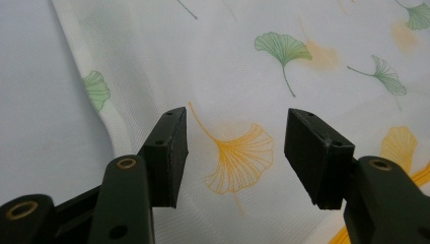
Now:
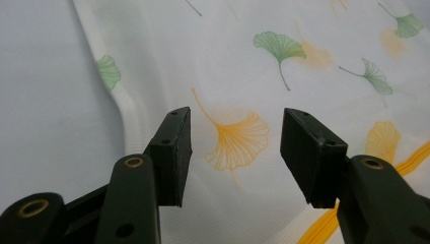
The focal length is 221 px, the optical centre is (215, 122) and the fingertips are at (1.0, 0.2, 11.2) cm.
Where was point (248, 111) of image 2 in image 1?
[251, 123]
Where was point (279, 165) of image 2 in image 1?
[287, 183]
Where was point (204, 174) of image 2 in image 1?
[203, 200]
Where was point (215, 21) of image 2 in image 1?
[212, 24]
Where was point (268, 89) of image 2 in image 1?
[271, 97]
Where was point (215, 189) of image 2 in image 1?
[217, 216]
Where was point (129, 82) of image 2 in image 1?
[118, 97]
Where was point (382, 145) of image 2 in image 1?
[398, 153]
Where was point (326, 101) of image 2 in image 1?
[334, 106]
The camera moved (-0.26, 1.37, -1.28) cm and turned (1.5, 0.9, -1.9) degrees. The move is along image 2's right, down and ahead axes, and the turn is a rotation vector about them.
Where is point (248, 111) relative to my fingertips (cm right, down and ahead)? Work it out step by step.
Same point in image 1: (251, 123)
Lens distortion: small
Corrected for the turn = (251, 123) rotated by (-1.5, -0.9, 1.9) degrees = (247, 130)
Parallax in y = 130 - 111 = 19 px
Pixels from centre = 130 - 122 = 8 px
Depth = (focal length · move down - pixels from centre · move ahead) / parallax = (221 · 1.37 - 8 · (-1.28)) / 19 = (302.77 - (-10.24)) / 19 = 313.01 / 19 = 16.5 cm
Right of the camera = (x - centre x) · depth / focal length = (248 - 215) · 16.5 / 221 = 2.5 cm
Down from the camera = (y - centre y) · depth / focal length = (111 - 122) · 16.5 / 221 = -0.8 cm
Offset = (right, down, depth) - fingertips = (2.5, -0.8, 16.5) - (1.0, 0.2, 11.2) = (1.5, -1.0, 5.3) cm
Would the fingertips close on that exact spot? no
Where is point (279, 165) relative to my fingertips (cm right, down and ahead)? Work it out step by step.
Same point in image 1: (287, 183)
Lens distortion: small
Corrected for the turn = (287, 183) rotated by (-1.5, -0.9, 1.9) degrees = (282, 191)
Parallax in y = 191 - 165 = 26 px
Pixels from centre = 191 - 122 = 69 px
Depth = (focal length · move down - pixels from centre · move ahead) / parallax = (221 · 1.37 - 69 · (-1.28)) / 26 = (302.77 - (-88.32)) / 26 = 391.09 / 26 = 15.0 cm
Right of the camera = (x - centre x) · depth / focal length = (279 - 215) · 15.0 / 221 = 4.3 cm
Down from the camera = (y - centre y) · depth / focal length = (165 - 122) · 15.0 / 221 = 2.9 cm
Offset = (right, down, depth) - fingertips = (4.3, 2.9, 15.0) - (1.0, 0.2, 11.2) = (3.3, 2.7, 3.8) cm
Would the fingertips close on that exact spot? no
